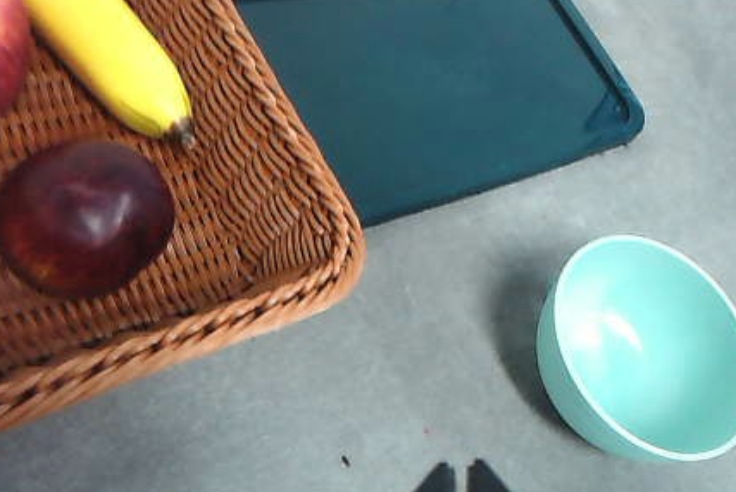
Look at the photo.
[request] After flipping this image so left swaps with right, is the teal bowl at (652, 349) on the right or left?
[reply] Left
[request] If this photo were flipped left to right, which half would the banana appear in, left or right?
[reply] Right
